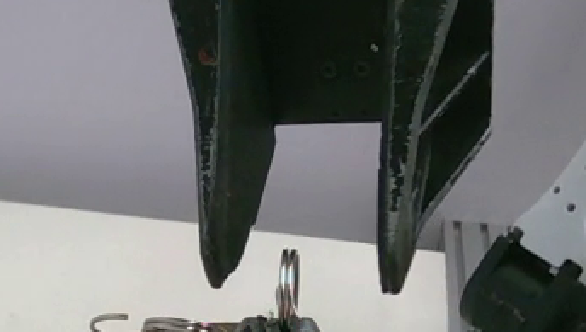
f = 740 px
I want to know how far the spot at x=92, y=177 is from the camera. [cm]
That's 86.0 centimeters.

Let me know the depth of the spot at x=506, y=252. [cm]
Its depth is about 48.0 centimeters.

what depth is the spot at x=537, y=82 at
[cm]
Approximately 75.1 centimeters.

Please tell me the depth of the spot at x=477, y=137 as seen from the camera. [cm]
I'd say 19.9 centimeters.

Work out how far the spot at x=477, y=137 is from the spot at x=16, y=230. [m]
Approximately 0.649 meters.

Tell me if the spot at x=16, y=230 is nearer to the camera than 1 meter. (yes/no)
Yes.

